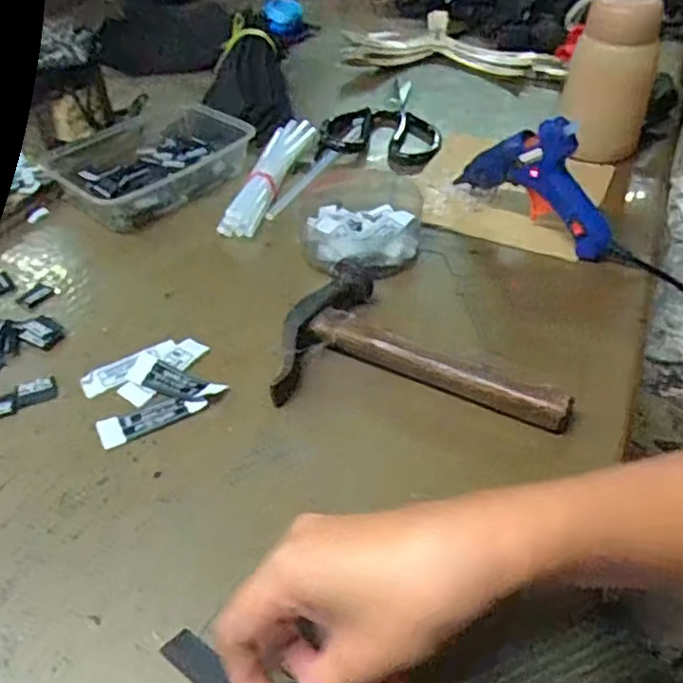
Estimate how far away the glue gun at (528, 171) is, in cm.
51.0
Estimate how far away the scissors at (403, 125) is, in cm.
69.1
